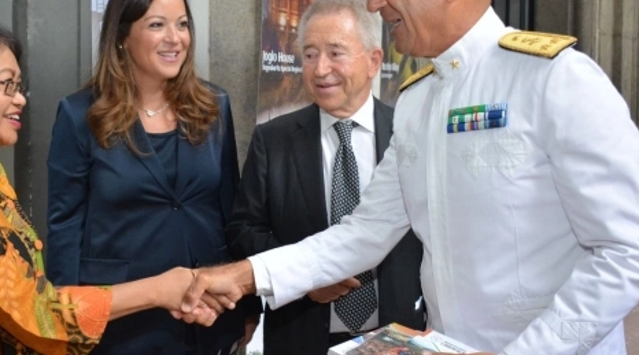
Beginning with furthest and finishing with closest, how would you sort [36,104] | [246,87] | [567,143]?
[246,87] → [36,104] → [567,143]

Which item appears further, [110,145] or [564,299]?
[110,145]

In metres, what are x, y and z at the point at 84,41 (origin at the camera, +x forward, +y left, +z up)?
(2.85, 0.97, 0.56)

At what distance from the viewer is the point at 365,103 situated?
7.97 feet

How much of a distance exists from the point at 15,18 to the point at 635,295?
2.32m

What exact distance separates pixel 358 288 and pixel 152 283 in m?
0.65

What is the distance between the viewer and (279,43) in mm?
4029

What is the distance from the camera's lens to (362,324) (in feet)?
7.39

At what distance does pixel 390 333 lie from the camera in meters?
1.67

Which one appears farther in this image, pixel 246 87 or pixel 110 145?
pixel 246 87

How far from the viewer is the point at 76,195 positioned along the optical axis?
2.16m

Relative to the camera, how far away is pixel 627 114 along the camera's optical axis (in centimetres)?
146

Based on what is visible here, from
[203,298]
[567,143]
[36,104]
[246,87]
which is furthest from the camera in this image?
[246,87]

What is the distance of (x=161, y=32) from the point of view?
88.4 inches

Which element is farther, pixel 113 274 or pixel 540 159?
pixel 113 274

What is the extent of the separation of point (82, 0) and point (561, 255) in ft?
6.95

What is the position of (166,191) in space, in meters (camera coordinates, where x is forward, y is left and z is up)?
(2.19, 0.48, -0.04)

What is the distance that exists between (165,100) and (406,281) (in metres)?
0.98

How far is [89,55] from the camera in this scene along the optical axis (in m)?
2.88

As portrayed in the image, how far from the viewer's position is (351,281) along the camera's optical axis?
2.18 meters

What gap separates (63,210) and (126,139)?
29 centimetres

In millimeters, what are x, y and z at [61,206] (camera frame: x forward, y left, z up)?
(2149, 796, -89)

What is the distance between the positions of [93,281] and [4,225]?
573 mm
